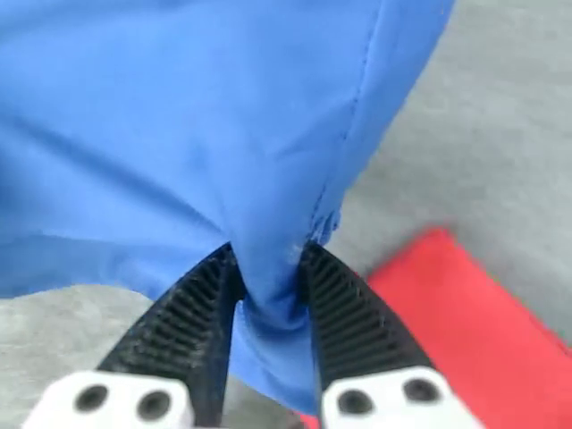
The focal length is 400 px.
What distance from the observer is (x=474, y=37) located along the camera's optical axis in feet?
0.89

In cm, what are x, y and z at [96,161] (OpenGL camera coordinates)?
(-9.1, 2.3, -20.1)

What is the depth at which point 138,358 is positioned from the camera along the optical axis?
0.281 feet

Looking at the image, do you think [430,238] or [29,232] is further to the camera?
[430,238]

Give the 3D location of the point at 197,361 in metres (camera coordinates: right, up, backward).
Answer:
(-0.018, -0.032, -0.086)

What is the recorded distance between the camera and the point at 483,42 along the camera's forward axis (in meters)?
0.27

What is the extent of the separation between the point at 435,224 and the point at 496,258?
0.05 m

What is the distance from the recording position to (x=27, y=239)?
0.23 metres

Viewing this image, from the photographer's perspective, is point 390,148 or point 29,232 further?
point 390,148

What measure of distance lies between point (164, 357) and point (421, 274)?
0.22 metres

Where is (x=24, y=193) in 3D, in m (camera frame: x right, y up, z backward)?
(-0.134, 0.008, -0.213)

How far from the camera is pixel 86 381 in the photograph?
3.04 inches

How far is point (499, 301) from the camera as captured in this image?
0.27 meters

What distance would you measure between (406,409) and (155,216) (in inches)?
6.35

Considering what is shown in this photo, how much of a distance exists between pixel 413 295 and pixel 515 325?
0.07 metres

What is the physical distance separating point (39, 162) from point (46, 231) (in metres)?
0.04

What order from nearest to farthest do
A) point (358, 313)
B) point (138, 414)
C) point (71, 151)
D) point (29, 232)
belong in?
point (138, 414) < point (358, 313) < point (71, 151) < point (29, 232)

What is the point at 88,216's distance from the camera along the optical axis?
21.4cm

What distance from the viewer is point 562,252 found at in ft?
0.96

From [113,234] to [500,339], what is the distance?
0.25 m

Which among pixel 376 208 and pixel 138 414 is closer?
pixel 138 414

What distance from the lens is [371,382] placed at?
77 mm

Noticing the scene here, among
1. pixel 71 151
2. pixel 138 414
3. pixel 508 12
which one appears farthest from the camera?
pixel 508 12
